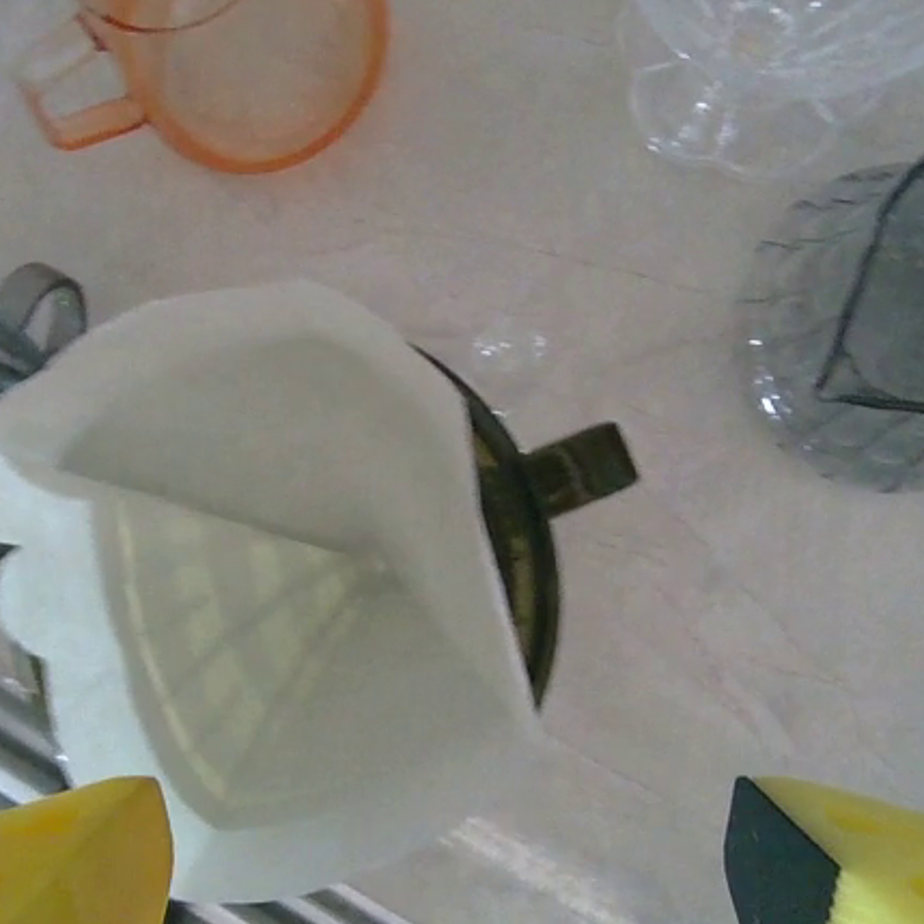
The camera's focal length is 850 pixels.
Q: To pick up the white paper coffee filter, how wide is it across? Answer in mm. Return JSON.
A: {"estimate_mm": 80}
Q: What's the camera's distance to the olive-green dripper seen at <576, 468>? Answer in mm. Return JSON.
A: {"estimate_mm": 161}
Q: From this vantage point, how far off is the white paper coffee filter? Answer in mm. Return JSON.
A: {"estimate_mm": 191}
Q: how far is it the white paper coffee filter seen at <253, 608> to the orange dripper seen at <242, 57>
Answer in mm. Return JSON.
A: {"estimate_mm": 249}
